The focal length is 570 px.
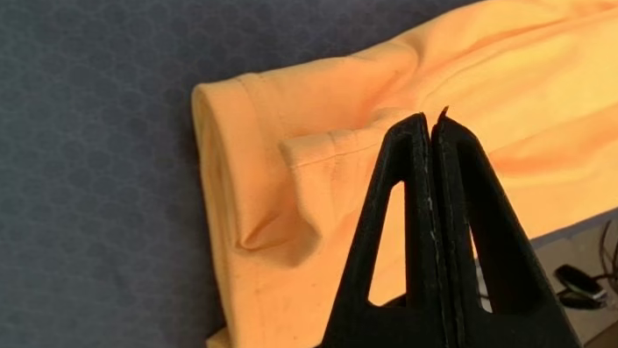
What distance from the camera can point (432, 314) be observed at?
8.4cm

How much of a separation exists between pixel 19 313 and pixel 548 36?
228mm

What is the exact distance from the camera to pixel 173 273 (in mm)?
214

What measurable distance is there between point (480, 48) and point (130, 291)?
163 millimetres

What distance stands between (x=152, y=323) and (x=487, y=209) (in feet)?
0.514

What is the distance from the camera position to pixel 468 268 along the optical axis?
0.289ft

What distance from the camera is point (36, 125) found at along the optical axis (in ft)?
0.587

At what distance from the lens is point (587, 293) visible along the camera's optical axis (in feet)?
1.807

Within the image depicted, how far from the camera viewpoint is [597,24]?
0.835 ft

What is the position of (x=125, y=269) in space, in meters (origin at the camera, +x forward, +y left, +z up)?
(0.205, 0.062, -0.032)

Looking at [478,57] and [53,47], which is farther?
[478,57]

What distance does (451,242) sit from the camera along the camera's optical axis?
0.092m

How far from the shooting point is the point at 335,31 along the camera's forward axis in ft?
0.713

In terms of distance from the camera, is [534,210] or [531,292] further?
[534,210]

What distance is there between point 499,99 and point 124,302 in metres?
0.163

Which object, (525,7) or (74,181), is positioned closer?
(74,181)

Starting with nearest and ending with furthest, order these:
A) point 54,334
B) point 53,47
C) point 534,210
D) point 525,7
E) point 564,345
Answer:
point 564,345
point 53,47
point 54,334
point 525,7
point 534,210

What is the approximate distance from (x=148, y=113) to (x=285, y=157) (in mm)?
54

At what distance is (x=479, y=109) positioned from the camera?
0.739 ft

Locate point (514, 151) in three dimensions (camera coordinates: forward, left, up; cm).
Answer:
(25.8, -9.6, 1.1)

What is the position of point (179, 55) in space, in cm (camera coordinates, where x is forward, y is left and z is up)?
(19.2, 4.2, 3.9)

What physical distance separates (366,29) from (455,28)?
36mm

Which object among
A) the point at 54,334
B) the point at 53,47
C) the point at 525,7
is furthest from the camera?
the point at 525,7
